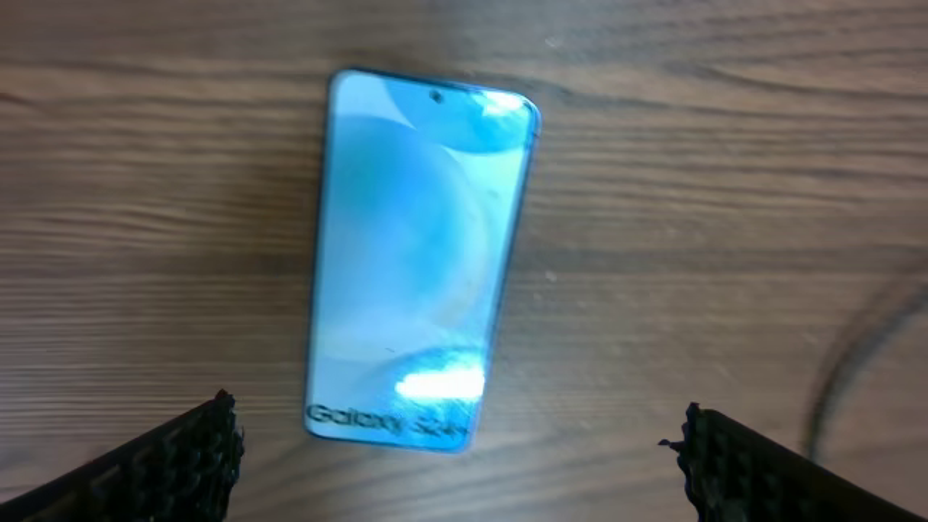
[request] Tell me the width of the phone in the real world.
[A] 7.4 cm
[B] 11.4 cm
[C] 26.8 cm
[D] 17.5 cm
[reply] A
[request] For this image, determine the depth of the phone.
[A] 17.1 cm
[B] 36.4 cm
[reply] A
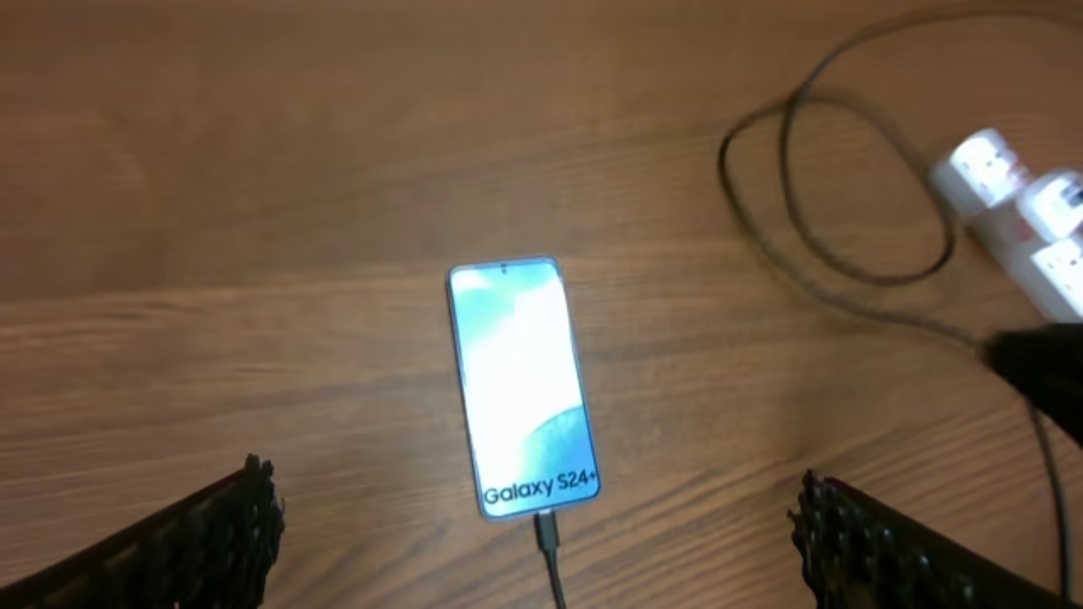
[request] For this image, determine the depth of the phone.
[A] 34.3 cm
[B] 136.2 cm
[C] 86.0 cm
[D] 54.3 cm
[reply] A
